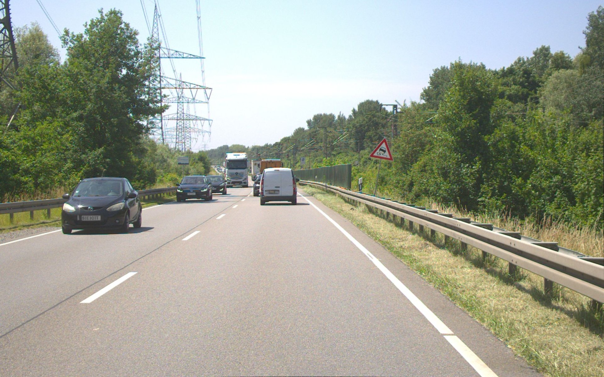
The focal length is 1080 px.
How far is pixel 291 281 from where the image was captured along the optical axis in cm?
1457

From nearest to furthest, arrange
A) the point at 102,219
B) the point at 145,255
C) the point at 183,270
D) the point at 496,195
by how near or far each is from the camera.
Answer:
the point at 183,270, the point at 145,255, the point at 102,219, the point at 496,195

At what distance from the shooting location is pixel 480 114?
127 feet

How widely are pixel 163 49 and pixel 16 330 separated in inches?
2041

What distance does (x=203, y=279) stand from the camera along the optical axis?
15.0m

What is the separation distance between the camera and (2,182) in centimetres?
4551

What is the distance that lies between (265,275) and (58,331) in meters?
5.73

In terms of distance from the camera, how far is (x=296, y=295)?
42.6ft

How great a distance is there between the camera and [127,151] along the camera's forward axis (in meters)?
60.8

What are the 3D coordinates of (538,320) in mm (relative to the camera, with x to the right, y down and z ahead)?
(2317, 1313, 10467)

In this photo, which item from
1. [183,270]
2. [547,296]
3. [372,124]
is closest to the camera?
[547,296]

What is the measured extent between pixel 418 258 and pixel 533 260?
19.2 feet

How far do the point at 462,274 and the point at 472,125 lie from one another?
78.6 feet

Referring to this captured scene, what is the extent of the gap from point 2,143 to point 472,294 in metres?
36.6

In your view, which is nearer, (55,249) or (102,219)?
(55,249)

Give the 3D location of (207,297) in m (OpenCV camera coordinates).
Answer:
(-1.10, 1.33, 12.72)

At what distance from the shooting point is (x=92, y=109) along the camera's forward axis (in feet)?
190

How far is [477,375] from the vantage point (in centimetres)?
798

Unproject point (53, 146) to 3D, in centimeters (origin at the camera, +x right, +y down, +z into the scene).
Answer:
(-1141, -176, 4987)

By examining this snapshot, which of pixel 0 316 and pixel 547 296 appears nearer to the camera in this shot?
pixel 0 316

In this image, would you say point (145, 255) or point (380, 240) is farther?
point (380, 240)

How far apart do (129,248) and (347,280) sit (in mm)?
8107

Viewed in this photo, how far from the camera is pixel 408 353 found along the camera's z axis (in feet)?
29.3
